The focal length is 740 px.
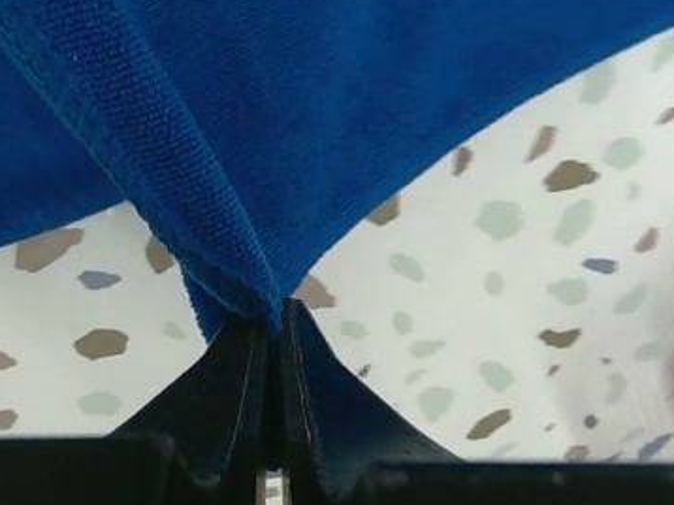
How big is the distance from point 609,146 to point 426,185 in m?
0.066

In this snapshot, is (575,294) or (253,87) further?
(575,294)

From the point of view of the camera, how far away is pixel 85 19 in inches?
4.60

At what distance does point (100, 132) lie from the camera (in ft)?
0.400

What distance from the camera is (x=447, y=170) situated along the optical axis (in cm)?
23.6

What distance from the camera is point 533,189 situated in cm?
25.2

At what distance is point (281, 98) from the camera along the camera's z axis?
0.545 feet

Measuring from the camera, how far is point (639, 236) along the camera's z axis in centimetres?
28.2

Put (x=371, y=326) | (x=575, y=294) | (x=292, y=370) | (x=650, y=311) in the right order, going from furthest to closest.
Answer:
(x=650, y=311), (x=575, y=294), (x=371, y=326), (x=292, y=370)

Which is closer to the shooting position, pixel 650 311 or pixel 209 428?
pixel 209 428

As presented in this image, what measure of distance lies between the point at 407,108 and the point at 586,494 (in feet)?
0.518

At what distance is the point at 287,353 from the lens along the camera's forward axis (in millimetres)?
113

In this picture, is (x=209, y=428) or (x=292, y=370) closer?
(x=209, y=428)

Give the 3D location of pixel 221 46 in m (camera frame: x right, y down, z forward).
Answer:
(-0.025, -0.044, 0.154)

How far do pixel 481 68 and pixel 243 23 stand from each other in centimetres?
6.8

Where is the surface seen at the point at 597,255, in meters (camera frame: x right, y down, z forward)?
(0.095, 0.001, 0.280)

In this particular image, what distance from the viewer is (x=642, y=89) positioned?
0.804 ft

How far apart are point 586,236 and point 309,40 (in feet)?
0.491

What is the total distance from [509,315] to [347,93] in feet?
0.453

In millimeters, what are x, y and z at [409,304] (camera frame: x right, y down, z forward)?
(25, 18, 261)

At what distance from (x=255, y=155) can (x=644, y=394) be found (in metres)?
0.246

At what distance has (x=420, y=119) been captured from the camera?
0.187 metres

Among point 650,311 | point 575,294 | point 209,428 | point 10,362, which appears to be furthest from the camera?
point 650,311
